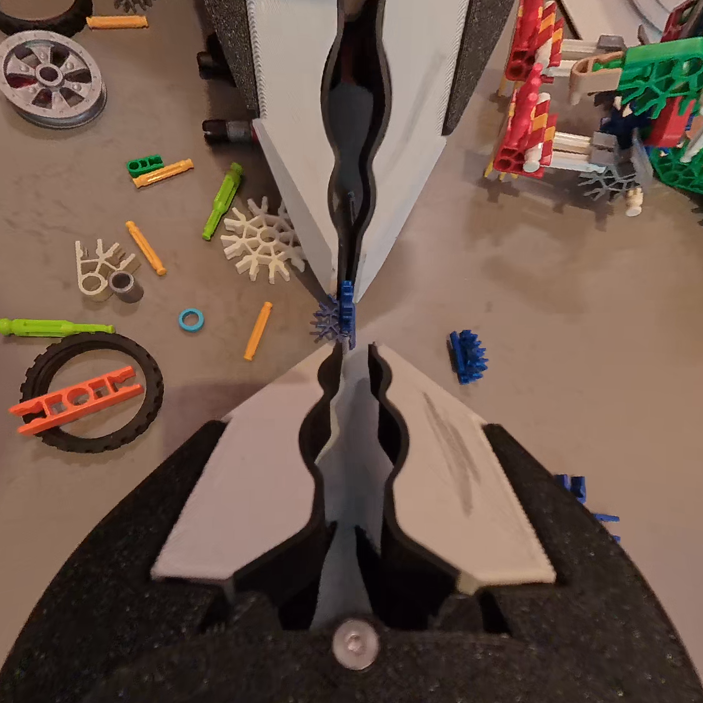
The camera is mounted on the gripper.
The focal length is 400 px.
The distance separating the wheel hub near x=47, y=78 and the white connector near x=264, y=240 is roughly 0.113 m.
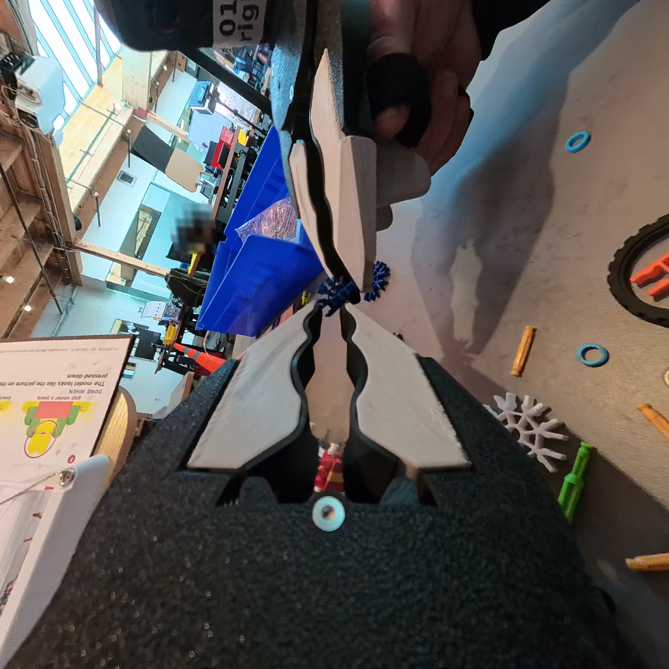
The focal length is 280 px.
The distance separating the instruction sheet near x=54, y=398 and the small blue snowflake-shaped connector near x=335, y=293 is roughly 0.280 m.
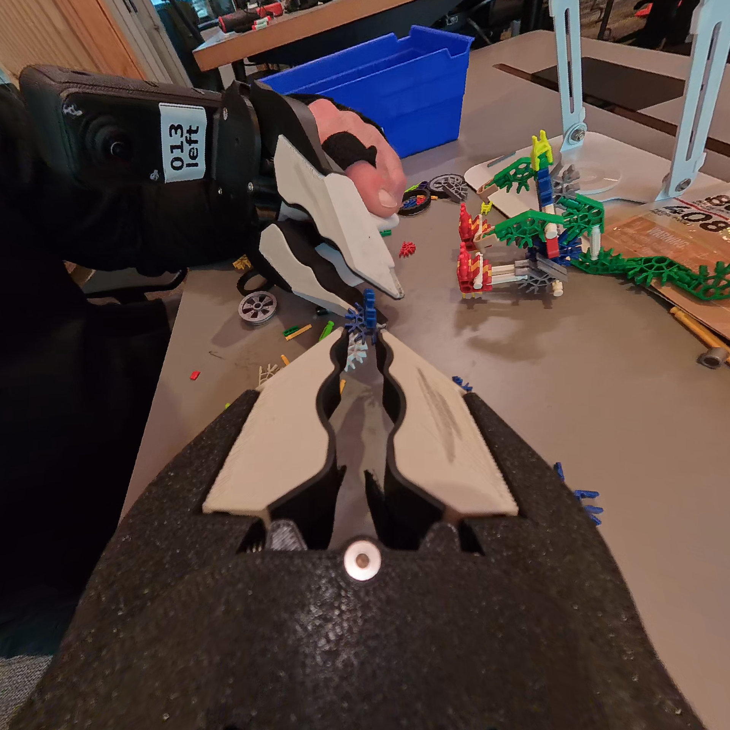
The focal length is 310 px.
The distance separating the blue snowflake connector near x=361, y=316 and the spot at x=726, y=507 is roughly 0.198 m.
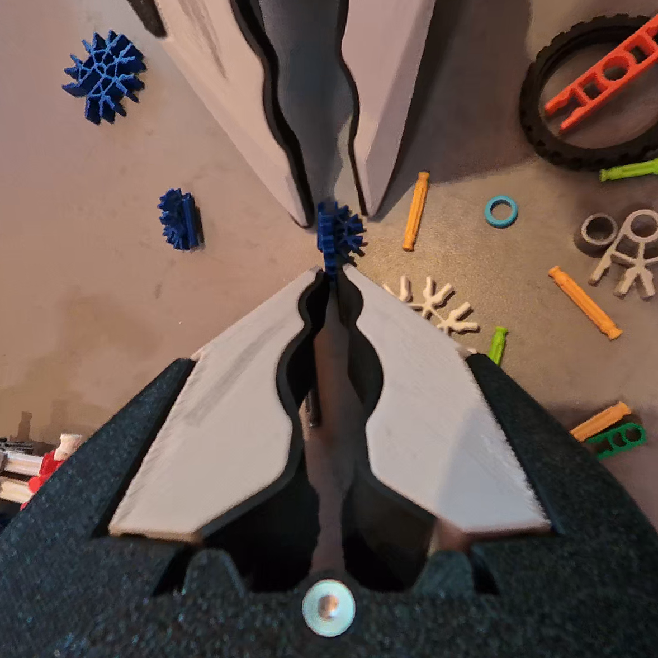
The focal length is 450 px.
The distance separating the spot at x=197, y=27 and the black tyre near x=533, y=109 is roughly 0.097 m.
